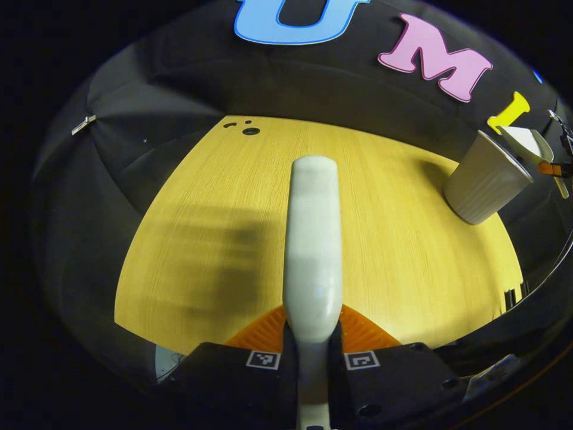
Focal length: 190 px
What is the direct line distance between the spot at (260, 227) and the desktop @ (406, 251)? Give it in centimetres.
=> about 27.7cm
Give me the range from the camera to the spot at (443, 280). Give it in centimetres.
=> about 26.1cm
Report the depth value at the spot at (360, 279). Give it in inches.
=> about 10.7in
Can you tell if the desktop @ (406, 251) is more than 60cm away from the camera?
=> no
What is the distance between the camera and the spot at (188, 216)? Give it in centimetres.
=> about 33.1cm
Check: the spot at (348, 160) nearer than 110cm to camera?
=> yes
